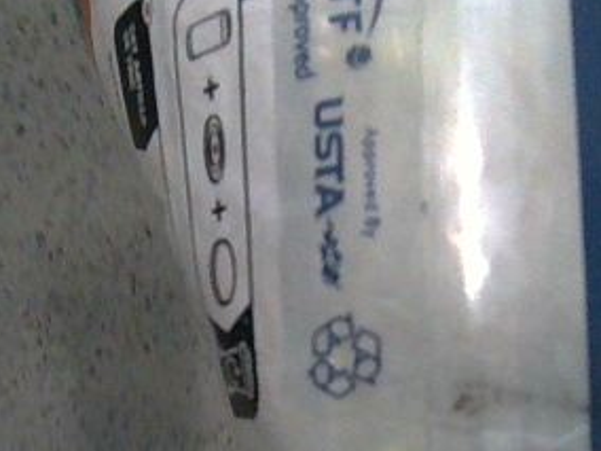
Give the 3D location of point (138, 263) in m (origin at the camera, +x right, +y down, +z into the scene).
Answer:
(-0.042, 0.010, 0.222)

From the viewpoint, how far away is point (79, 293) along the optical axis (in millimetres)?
204

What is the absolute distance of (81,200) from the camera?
0.21m

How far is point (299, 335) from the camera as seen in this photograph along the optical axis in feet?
0.18

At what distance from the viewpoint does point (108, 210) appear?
0.21 metres

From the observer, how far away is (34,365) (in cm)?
19.0

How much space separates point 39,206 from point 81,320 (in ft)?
0.10

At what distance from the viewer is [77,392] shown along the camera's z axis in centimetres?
20.0

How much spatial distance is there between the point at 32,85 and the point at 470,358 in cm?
16.7

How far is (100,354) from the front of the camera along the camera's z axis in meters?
0.21

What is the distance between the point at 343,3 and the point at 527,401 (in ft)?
0.09

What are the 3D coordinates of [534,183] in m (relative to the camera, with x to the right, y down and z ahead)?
(0.015, -0.003, 0.055)

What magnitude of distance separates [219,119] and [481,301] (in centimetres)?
2.1

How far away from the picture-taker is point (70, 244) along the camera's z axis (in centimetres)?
20.3

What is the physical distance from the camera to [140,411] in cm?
21.7

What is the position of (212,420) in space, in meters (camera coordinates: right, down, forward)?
(-0.026, 0.057, 0.240)
